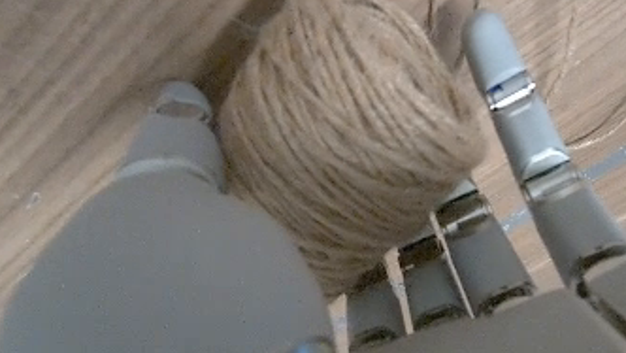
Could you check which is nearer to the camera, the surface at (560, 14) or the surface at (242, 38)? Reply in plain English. Going with the surface at (242, 38).
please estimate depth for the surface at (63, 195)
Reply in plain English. Estimated at 166 mm.
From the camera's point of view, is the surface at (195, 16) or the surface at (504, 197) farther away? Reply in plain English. The surface at (504, 197) is the farther one.
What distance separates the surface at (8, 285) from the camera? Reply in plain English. The camera is 192 mm from the surface at (8, 285).
